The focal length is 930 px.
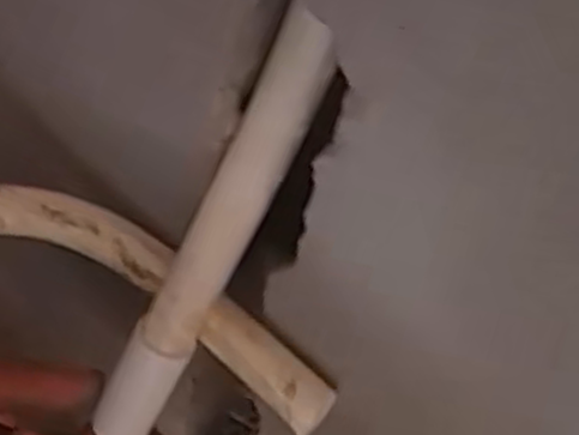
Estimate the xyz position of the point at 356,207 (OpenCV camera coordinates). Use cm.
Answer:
(1.9, -0.3, 27.4)

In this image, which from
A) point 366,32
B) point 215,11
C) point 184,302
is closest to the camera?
point 366,32

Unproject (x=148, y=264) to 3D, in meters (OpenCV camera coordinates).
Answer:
(-0.053, 0.018, 0.349)

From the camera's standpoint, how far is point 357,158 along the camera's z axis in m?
0.26

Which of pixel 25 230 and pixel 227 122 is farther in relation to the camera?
pixel 25 230

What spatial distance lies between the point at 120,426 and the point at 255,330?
0.210ft

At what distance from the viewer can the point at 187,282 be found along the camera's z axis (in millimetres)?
316

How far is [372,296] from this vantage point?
297mm

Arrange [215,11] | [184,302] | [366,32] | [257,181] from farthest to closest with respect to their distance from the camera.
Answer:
[184,302] → [257,181] → [215,11] → [366,32]

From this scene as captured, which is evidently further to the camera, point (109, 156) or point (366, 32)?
point (109, 156)

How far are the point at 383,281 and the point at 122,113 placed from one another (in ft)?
0.34

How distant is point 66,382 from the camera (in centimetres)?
35.5

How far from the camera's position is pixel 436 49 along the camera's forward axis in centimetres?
22.9

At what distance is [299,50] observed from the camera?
0.25m

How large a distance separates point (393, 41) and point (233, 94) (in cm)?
6.7

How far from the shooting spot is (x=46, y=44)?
12.76 inches

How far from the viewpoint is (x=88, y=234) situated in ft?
1.16

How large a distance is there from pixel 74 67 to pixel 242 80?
75 millimetres

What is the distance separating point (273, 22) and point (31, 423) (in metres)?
0.20

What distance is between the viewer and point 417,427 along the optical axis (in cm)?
33.0

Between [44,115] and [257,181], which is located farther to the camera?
[44,115]

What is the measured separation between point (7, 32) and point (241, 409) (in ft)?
0.88

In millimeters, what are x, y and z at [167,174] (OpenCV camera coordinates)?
(-43, -15, 324)
